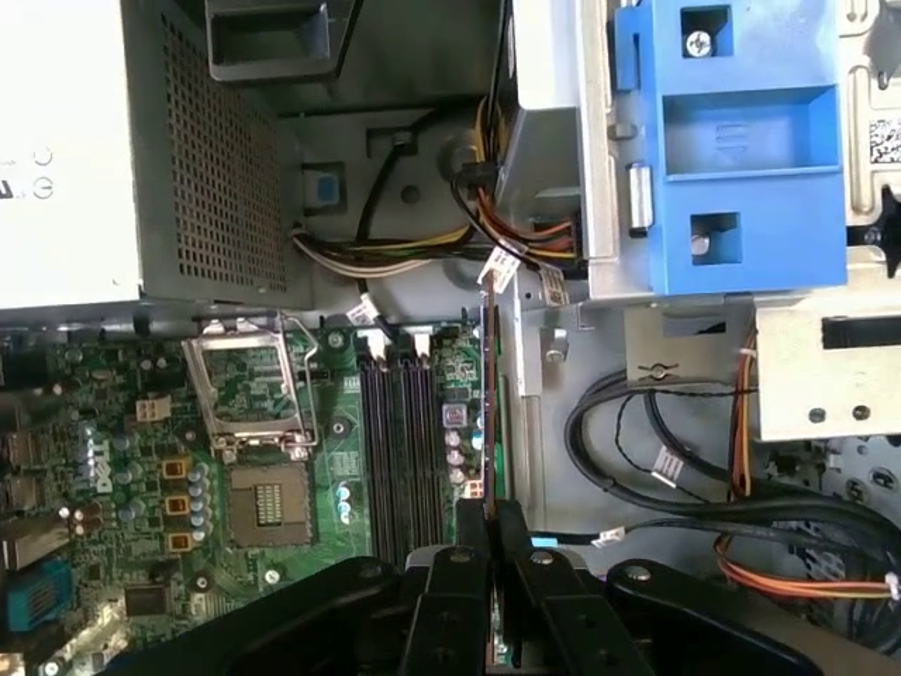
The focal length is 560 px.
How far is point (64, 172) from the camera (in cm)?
13.0
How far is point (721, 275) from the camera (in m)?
0.117
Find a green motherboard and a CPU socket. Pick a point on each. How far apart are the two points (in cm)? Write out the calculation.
Green motherboard: pixel (127, 423), depth ≈ 27.1 cm
CPU socket: pixel (268, 500), depth ≈ 27.7 cm
Offset across the image ≈ 7.8 cm
Depth offset = 27.7 − 27.1 = 0.6 cm
Distance = √(offset across the image² + depth offset²) = √(7.8² + 0.6²) = 7.8 cm
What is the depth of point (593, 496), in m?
0.290
